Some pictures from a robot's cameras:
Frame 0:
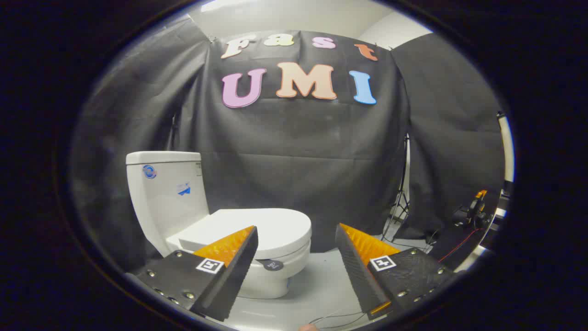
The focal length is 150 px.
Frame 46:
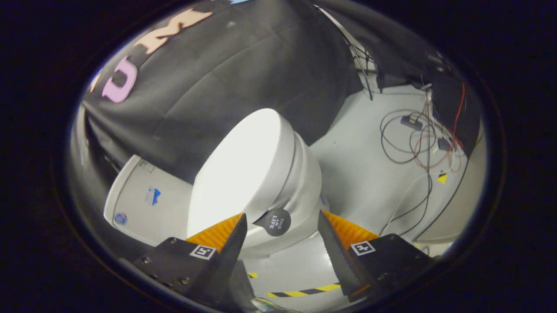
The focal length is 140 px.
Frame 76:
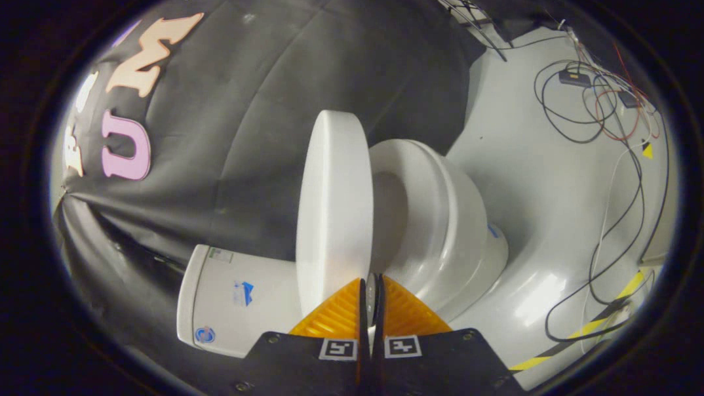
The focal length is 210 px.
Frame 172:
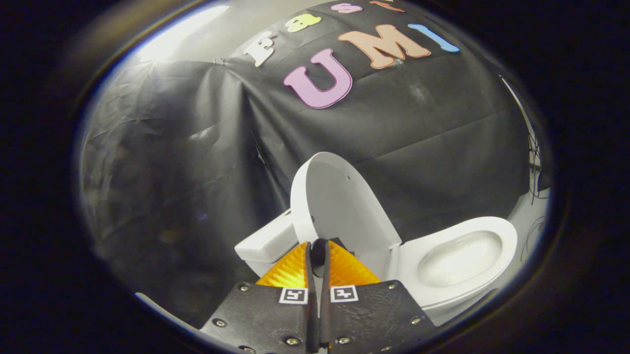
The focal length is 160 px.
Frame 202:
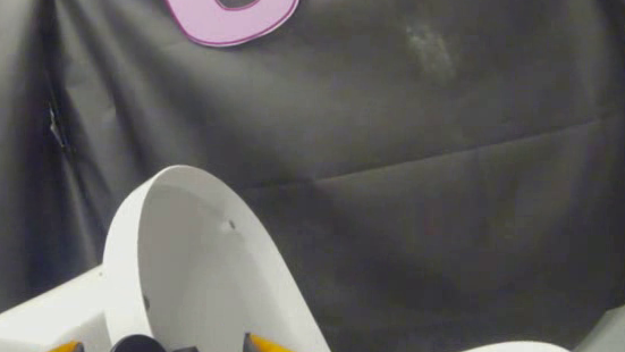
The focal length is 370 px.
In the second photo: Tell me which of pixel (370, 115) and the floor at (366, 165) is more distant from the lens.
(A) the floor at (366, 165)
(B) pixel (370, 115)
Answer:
B
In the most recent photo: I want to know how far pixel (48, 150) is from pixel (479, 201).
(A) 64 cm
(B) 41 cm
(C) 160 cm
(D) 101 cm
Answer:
D
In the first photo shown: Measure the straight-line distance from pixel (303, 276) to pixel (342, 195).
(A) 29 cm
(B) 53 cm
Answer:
B
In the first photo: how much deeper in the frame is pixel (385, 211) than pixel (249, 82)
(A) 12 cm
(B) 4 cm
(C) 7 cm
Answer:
A
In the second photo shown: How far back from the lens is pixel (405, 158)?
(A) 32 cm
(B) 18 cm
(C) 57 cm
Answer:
A
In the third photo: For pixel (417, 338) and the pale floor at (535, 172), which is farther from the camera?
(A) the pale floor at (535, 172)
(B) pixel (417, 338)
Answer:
A
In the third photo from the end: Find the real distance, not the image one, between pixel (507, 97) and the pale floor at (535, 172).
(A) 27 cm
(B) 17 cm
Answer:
A
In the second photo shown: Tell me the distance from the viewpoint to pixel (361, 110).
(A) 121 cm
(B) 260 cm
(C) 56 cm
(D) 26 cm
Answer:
C
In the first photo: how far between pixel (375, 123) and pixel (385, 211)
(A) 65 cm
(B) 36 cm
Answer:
A
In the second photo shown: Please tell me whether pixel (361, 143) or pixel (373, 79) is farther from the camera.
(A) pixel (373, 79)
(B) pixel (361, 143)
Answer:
A
